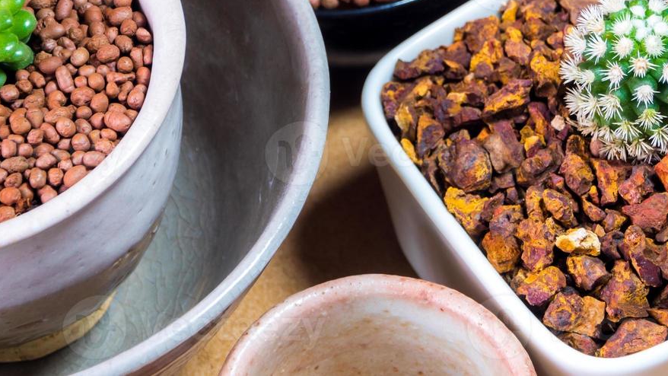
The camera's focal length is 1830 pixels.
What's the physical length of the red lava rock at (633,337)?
1.4 centimeters.
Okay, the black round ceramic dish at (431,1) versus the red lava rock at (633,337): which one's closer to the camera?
The red lava rock.
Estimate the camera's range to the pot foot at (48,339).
37.2 centimeters.
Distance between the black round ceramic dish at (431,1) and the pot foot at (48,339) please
11.6 centimeters.
